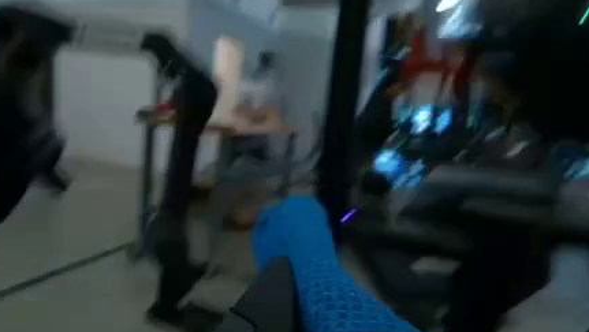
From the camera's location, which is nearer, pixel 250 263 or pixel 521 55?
pixel 521 55

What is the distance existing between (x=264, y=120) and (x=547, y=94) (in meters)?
2.74

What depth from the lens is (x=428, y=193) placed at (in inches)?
42.31

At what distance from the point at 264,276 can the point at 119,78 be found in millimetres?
5585

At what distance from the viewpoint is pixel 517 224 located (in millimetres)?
886

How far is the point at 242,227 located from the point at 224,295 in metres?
1.21

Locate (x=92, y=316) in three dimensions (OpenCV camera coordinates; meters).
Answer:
(-1.013, 0.751, 2.073)

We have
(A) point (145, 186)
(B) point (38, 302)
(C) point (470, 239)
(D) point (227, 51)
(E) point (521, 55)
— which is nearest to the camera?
(E) point (521, 55)

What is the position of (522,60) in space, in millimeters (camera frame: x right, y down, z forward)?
(143, -66, 300)

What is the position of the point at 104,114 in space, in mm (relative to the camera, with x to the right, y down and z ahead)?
(-2313, -635, 5222)

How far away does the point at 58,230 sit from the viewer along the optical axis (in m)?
3.23

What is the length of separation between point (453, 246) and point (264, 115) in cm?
229.4

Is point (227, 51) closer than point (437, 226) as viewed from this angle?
No

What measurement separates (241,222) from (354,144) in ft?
10.39

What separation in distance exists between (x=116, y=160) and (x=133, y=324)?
11.667ft

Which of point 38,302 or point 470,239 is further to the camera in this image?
point 38,302

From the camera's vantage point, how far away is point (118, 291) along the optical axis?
93.64 inches

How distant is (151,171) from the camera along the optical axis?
2.94 m

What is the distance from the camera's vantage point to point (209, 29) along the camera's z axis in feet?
16.87

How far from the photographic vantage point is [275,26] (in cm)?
507.4

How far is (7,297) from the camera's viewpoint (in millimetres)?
2138

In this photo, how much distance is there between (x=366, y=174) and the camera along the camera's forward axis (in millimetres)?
1314

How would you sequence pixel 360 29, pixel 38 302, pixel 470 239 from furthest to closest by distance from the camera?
1. pixel 38 302
2. pixel 470 239
3. pixel 360 29
